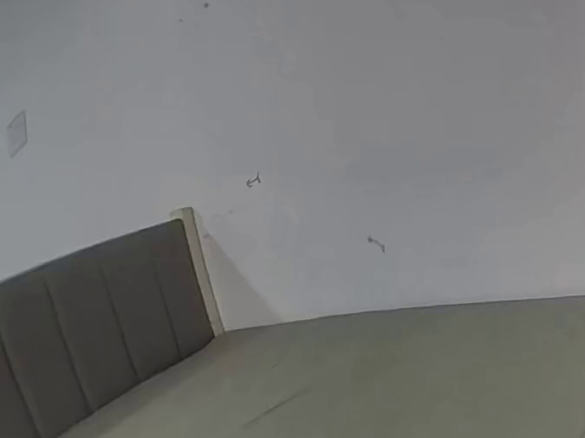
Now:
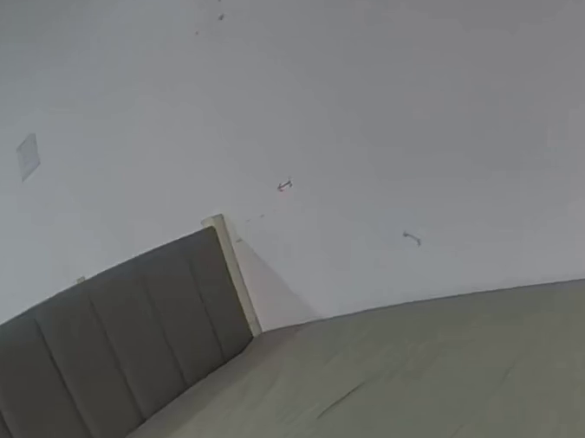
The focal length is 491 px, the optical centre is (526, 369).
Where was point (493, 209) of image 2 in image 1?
[463, 217]
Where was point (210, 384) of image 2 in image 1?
[159, 382]
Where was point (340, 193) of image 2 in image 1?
[308, 192]
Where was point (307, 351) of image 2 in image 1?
[258, 355]
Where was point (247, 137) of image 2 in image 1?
[222, 129]
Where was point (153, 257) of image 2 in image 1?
[116, 246]
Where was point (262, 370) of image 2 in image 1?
[213, 370]
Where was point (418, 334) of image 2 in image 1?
[369, 345]
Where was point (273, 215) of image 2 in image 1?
[242, 212]
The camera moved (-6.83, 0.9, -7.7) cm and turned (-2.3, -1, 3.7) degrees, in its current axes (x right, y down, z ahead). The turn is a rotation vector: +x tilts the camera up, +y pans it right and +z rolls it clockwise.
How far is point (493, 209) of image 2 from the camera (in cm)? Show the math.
Match in image 1: (463, 217)
Lens distortion: too large to triangulate
Depth ~ 112.6 cm
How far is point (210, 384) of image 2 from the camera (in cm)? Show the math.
Match in image 1: (159, 382)
Lens distortion: too large to triangulate
Depth ~ 103.0 cm
